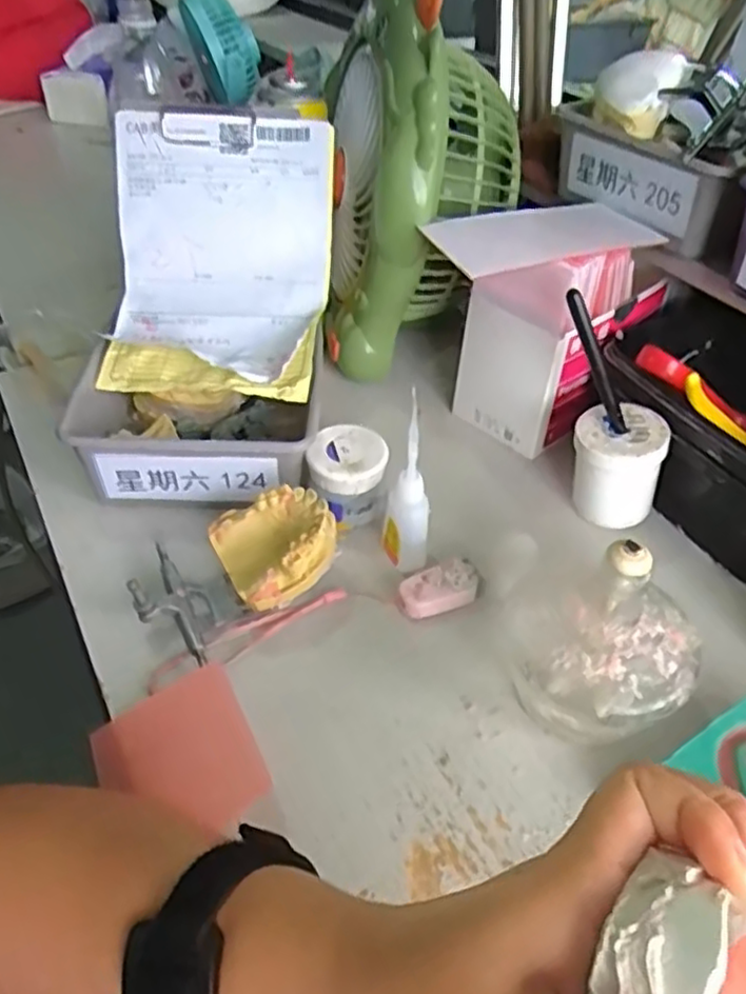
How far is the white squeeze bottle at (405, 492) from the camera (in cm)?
40.7
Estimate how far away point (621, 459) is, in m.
0.44
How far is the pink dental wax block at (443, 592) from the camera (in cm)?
41.9
